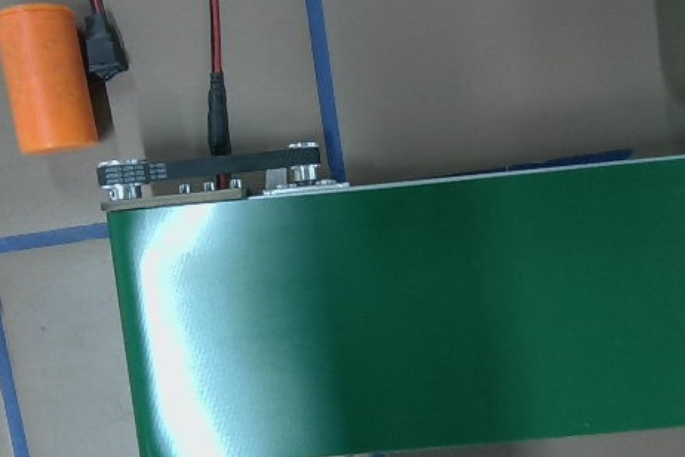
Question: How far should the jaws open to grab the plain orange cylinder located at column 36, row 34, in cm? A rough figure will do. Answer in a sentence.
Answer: The estimated width of the plain orange cylinder located at column 36, row 34 is 4 cm.

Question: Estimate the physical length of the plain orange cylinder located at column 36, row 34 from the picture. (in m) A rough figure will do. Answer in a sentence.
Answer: At full length, the plain orange cylinder located at column 36, row 34 measures close to 0.08 m.

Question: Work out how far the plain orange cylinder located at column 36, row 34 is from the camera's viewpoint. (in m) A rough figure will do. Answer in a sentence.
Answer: The distance from the camera to the plain orange cylinder located at column 36, row 34 is 0.39 m.

